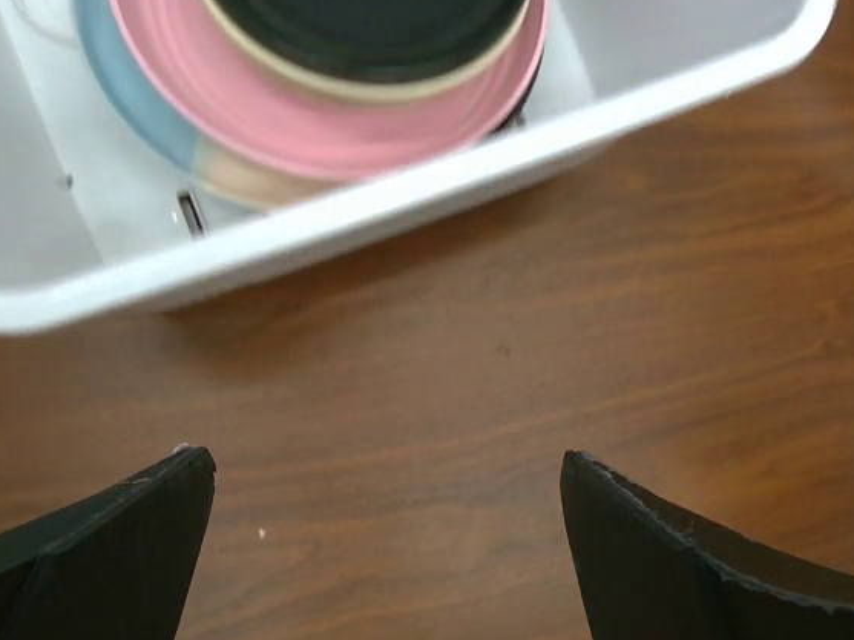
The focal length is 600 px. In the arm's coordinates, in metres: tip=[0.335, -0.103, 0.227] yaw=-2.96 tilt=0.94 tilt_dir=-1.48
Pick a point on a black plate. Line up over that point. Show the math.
Black plate: pixel (359, 37)
Spot straight below the gripper: (355, 439)
Offset right in the image ≈ -0.005 m
Offset up in the image ≈ 0.169 m
Image right, in the arm's axes = (cos(yaw), sin(yaw)) = (cos(-2.96), sin(-2.96)) = (-0.984, -0.181)
Image up, in the arm's axes = (-sin(yaw), cos(yaw)) = (0.181, -0.984)
Move = offset right × image right + offset up × image up = -0.005 × (-0.984, -0.181) + 0.169 × (0.181, -0.984) = (0.036, -0.165) m
Target = tip + move = (0.335, -0.103) + (0.036, -0.165) = (0.371, -0.268) m
Length of the move = √(0.036² + (-0.165)²) = 0.169 m
Lined up to begin with (within 0.02 m)? 0.169 ≥ 0.02, so no
